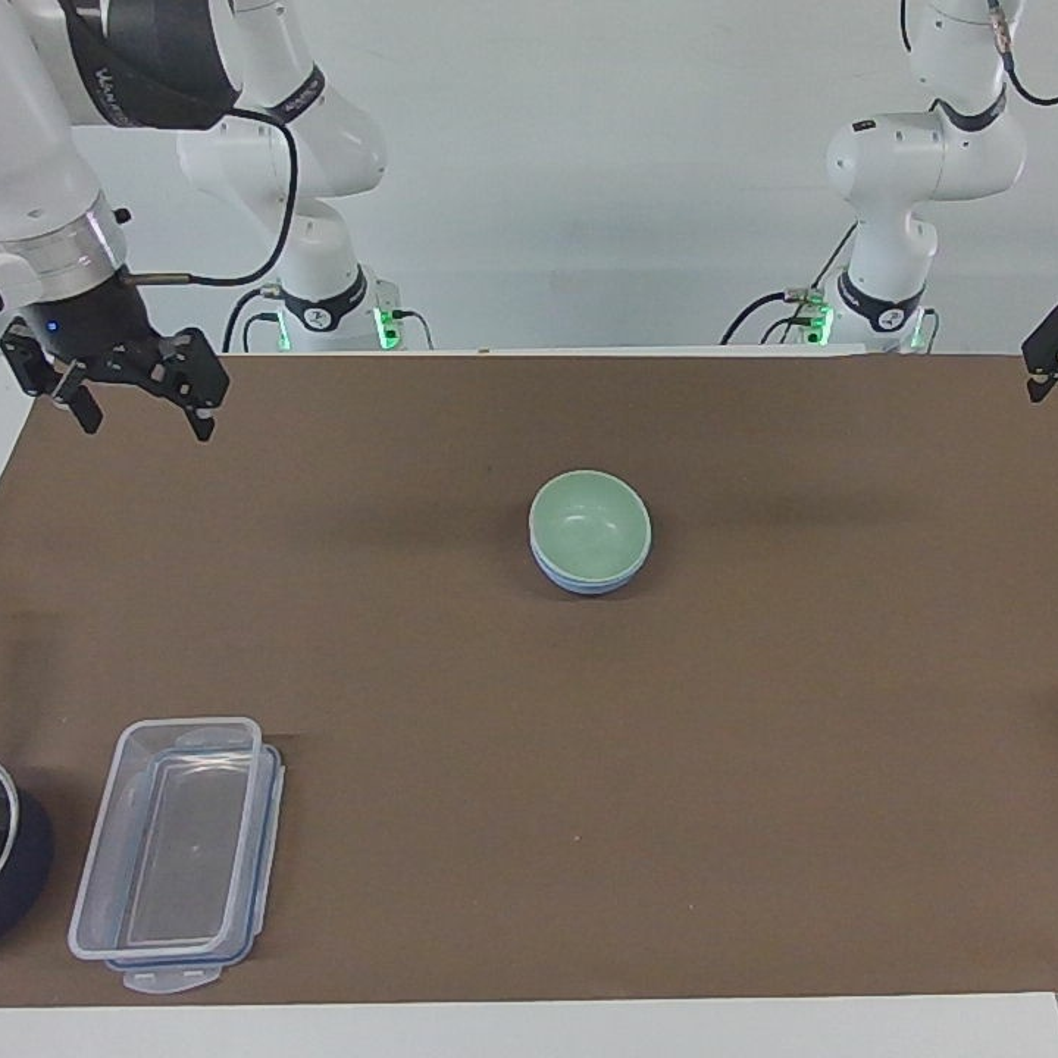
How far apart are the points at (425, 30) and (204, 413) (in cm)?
107.4
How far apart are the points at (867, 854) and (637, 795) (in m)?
0.227
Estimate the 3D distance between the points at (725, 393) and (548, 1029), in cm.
78.3
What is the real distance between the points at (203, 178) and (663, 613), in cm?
76.9
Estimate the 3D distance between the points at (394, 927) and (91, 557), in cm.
56.5
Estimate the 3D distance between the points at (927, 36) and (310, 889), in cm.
111.9
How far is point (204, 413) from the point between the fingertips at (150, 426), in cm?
6.5
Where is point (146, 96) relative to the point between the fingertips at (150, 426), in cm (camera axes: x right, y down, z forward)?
9.1, -18.0, -18.6
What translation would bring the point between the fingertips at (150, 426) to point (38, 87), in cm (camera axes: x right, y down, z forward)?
5.7, -16.1, -23.5
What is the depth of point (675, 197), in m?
1.769
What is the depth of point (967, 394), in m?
1.213
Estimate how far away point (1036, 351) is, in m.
0.733
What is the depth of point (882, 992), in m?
0.789
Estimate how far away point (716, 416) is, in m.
1.189
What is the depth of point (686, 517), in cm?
109.0
